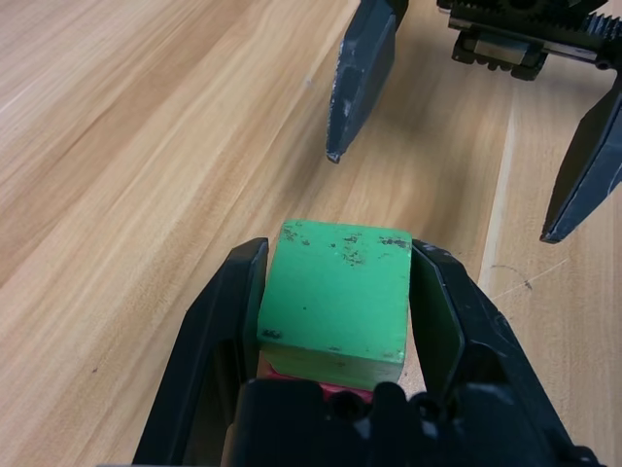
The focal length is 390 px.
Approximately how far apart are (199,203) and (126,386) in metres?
0.101

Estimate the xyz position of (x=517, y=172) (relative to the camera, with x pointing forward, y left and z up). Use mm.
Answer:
(249, -135, 41)

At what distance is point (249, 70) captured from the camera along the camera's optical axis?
11.10 inches

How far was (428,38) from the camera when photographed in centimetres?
31.6

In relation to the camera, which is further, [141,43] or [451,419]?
[141,43]

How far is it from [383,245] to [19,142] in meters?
0.246

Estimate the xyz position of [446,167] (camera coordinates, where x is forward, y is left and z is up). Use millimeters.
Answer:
(247, -88, 44)

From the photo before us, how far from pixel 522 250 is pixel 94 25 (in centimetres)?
35.0

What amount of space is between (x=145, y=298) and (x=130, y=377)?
3.8cm

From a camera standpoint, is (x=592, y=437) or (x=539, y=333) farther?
(x=539, y=333)

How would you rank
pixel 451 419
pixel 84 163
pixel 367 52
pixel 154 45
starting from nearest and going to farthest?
pixel 451 419
pixel 367 52
pixel 84 163
pixel 154 45

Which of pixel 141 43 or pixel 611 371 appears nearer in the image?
pixel 611 371

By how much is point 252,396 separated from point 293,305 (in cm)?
4.2

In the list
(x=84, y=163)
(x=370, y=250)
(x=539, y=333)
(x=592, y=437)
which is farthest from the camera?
(x=84, y=163)

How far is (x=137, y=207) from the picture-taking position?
21.7cm

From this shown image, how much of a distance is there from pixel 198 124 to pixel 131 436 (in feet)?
0.600

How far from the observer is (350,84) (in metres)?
0.136

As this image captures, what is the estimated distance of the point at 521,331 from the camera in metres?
0.196

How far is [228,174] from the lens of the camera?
0.233 meters

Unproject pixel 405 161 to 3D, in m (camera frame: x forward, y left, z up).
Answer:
(0.247, -0.061, 0.047)

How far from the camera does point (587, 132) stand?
12.5 centimetres

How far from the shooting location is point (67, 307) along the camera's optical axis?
0.187 metres

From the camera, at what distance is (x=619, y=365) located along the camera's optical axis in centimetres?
19.0
